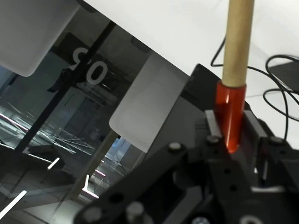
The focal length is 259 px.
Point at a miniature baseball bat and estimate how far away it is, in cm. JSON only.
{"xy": [238, 27], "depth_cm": 15.0}
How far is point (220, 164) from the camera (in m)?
0.101
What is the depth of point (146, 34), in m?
0.958
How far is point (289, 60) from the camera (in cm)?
61.5
